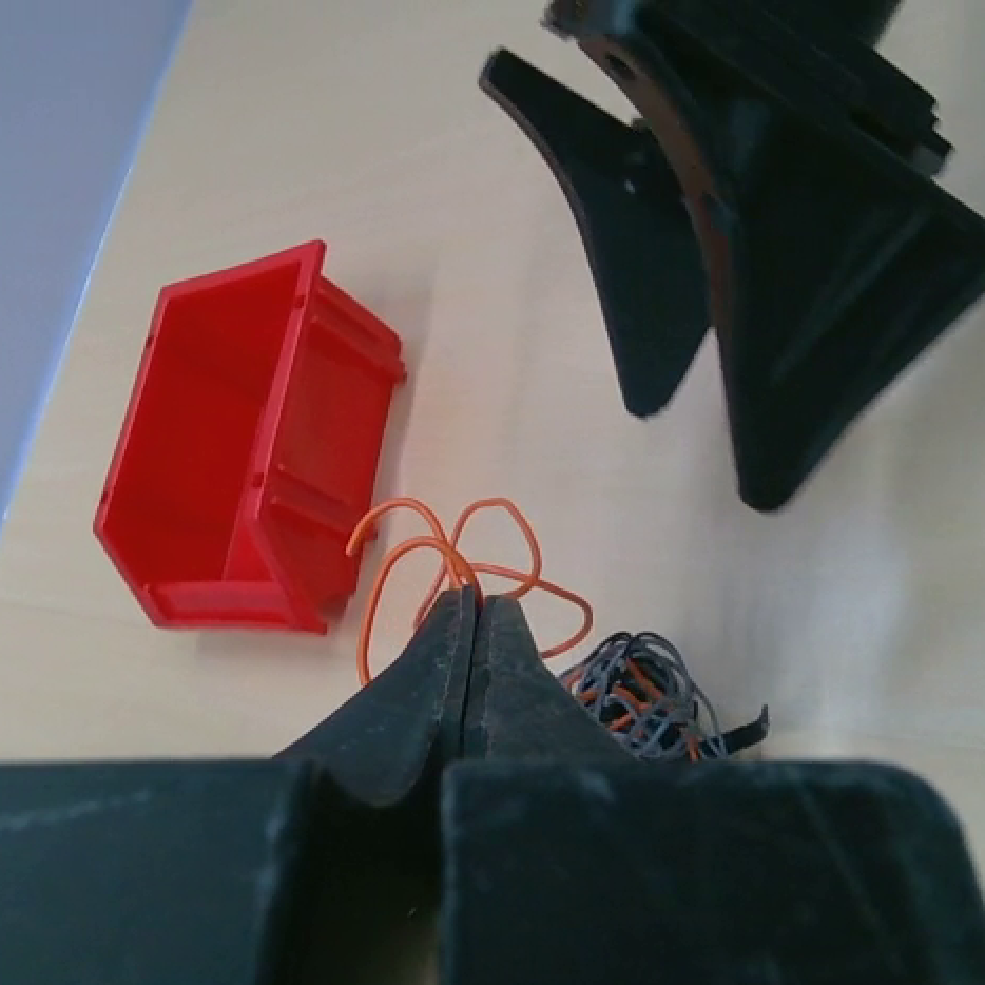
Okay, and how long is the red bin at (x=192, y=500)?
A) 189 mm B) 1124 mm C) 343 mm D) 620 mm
A) 189 mm
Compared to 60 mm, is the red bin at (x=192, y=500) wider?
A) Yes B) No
A) Yes
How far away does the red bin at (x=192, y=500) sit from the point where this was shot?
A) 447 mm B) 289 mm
A) 447 mm
